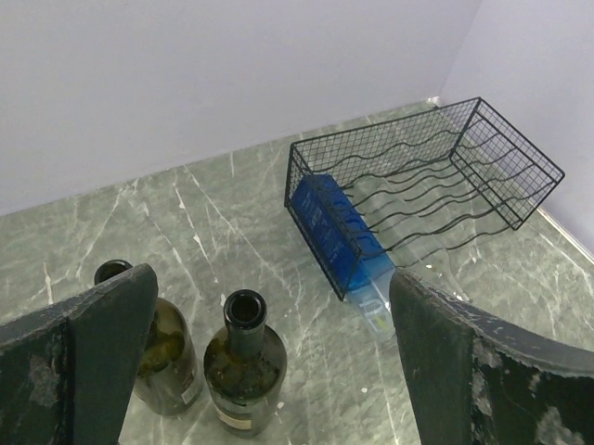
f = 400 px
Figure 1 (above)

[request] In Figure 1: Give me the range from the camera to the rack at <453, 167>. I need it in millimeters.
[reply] 806 millimetres.
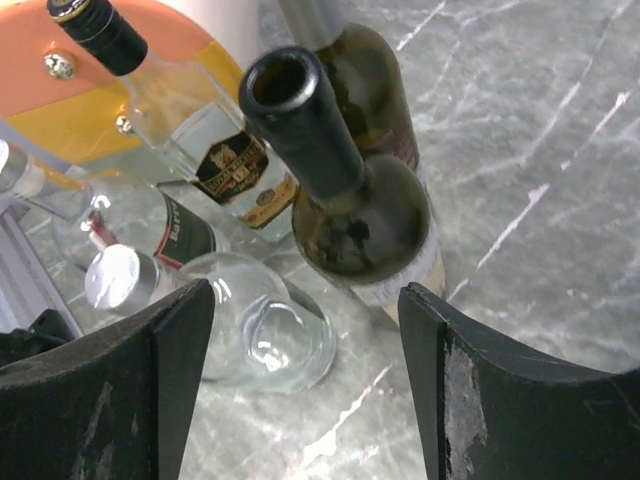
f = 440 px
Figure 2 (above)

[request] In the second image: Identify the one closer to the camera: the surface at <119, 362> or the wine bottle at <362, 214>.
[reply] The surface at <119, 362>.
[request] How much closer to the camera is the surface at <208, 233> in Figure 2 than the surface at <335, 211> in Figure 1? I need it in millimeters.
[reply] 99 millimetres.
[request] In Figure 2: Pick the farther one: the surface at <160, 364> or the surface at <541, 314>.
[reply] The surface at <541, 314>.
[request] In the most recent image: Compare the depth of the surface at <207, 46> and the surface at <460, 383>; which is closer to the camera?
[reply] The surface at <460, 383>.
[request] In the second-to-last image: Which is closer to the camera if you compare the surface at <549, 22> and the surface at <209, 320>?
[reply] The surface at <209, 320>.
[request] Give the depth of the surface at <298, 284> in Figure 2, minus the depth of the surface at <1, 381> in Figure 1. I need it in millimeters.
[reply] 367 millimetres.
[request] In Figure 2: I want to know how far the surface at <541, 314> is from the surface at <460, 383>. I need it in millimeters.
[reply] 314 millimetres.
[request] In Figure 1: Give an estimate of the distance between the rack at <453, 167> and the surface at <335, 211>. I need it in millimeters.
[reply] 392 millimetres.
